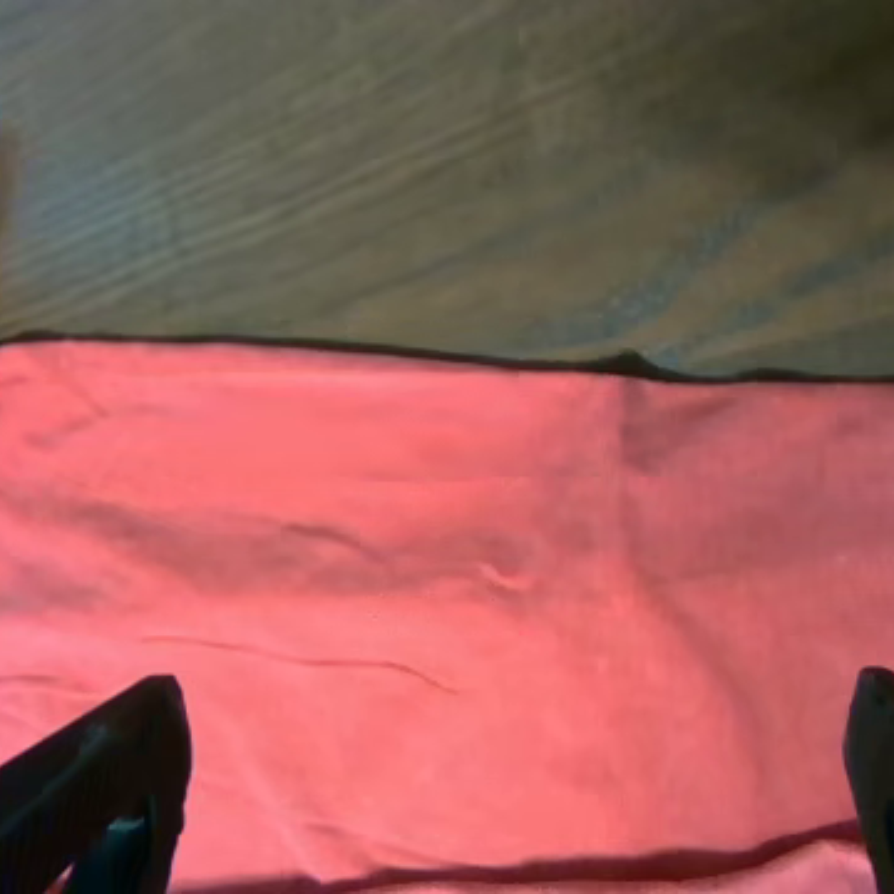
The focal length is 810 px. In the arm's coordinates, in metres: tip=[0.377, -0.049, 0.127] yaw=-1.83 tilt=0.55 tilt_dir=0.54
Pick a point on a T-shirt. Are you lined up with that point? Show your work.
T-shirt: at (515, 594)
Where the gripper would land: (716, 544)
Gap right in the picture ~ -0.060 m
Gap up in the picture ~ -0.020 m
Picture right, in the arm's axes = (cos(yaw), sin(yaw)) = (cos(-1.83), sin(-1.83)) = (-0.256, -0.967)
Picture up, in the arm's axes = (-sin(yaw), cos(yaw)) = (0.967, -0.256)
Move = gap right * picture right + gap up * picture up = -0.060 * (-0.256, -0.967) + (-0.020) * (0.967, -0.256) = (-0.004, 0.063) m
Target = tip + move = (0.377, -0.049) + (-0.004, 0.063) = (0.373, 0.014) m
Length of the move = sqrt((-0.004)**2 + 0.063**2) = 0.063 m
Lined up (within 0.02 m)? 0.063 >= 0.02, so no
